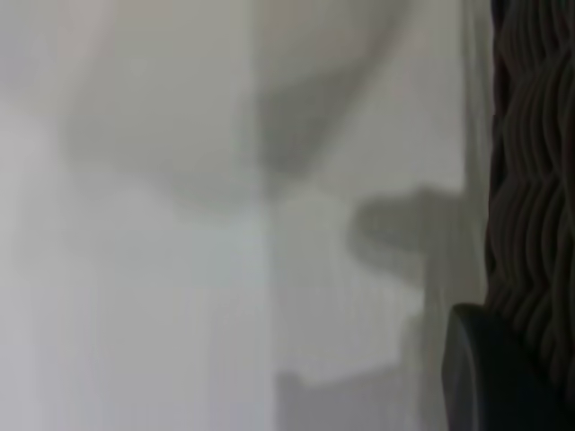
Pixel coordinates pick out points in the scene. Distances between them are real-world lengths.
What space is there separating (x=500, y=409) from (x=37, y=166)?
0.216m

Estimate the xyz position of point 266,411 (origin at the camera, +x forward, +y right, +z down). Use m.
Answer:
(0.214, -0.011, 0.073)

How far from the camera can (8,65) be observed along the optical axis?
0.243 metres

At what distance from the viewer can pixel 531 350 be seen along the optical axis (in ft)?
0.348

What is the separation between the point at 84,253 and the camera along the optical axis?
0.767 feet

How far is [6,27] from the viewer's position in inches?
9.58

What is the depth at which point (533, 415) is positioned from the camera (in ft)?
0.278

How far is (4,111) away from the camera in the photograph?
0.798ft

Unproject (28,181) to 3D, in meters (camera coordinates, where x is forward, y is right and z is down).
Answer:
(0.240, -0.115, -0.017)

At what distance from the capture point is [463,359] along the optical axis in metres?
0.111

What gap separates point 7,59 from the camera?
0.798 feet

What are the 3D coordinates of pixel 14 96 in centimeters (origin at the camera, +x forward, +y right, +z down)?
(24.2, -12.1, -5.5)

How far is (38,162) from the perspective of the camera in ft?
0.785
